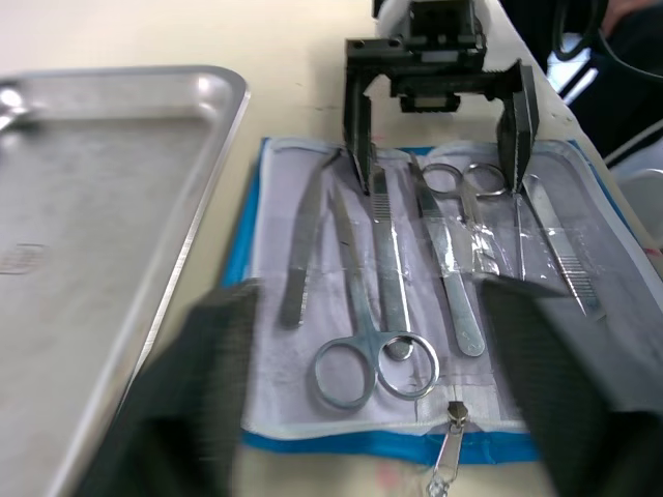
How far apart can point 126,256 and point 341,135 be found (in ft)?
0.44

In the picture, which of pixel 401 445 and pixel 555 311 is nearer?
pixel 555 311

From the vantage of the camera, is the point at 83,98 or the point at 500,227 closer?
the point at 500,227

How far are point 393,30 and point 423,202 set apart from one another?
10.5cm

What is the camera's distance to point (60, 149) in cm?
26.3

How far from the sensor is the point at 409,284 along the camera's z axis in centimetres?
16.9

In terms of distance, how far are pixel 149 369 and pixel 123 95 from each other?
0.877 ft

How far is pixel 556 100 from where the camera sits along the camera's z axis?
0.26 metres

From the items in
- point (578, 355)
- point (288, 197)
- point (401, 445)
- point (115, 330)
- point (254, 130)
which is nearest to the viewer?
point (578, 355)

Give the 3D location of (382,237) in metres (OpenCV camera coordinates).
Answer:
(0.022, -0.005, 0.185)

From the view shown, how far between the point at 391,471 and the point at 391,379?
0.03m

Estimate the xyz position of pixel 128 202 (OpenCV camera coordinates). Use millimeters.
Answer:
(-112, -25, 222)

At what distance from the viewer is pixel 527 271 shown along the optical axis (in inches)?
6.85

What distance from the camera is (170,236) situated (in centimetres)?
19.8

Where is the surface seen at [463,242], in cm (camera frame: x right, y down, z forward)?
(5.9, -0.3, 18.6)

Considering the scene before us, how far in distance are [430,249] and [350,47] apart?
0.12m

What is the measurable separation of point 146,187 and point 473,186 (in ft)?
0.58

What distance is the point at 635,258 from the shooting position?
0.17 meters

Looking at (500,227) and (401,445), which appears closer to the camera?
(401,445)

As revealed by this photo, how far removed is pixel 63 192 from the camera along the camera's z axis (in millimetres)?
235

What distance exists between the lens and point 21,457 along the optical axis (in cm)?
14.2

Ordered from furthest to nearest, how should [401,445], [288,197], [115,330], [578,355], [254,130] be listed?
[254,130], [288,197], [115,330], [401,445], [578,355]

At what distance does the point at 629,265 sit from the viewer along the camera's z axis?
6.82 inches
